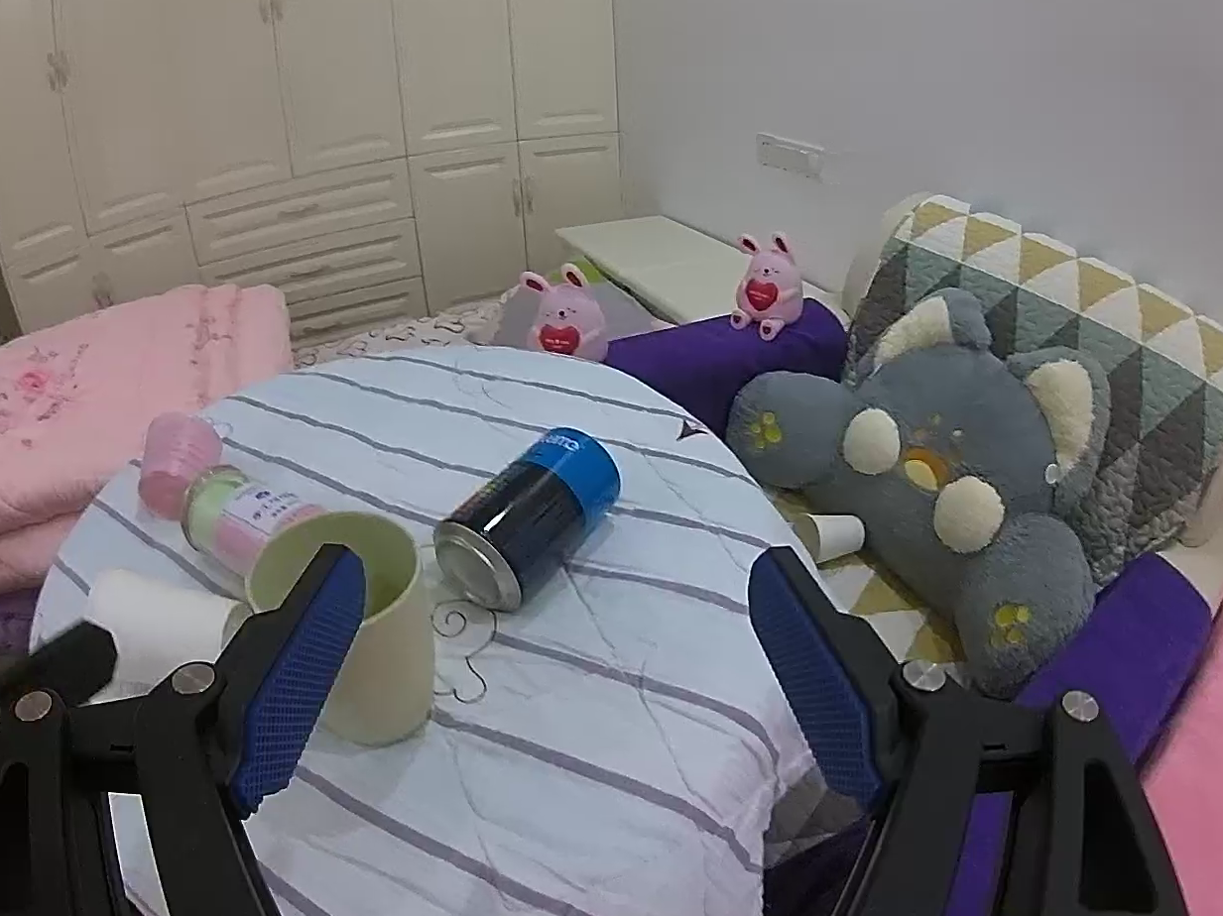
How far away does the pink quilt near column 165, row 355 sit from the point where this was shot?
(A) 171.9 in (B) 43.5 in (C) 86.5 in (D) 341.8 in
B
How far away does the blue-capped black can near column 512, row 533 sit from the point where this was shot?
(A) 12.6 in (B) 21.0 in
A
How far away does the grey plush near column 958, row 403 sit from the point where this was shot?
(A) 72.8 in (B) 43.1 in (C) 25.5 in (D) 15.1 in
C
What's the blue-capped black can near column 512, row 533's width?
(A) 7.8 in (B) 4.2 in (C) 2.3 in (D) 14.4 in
C
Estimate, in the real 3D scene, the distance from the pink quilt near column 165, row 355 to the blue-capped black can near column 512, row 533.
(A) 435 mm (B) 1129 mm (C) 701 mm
B
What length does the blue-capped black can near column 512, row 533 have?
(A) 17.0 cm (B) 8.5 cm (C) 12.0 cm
C
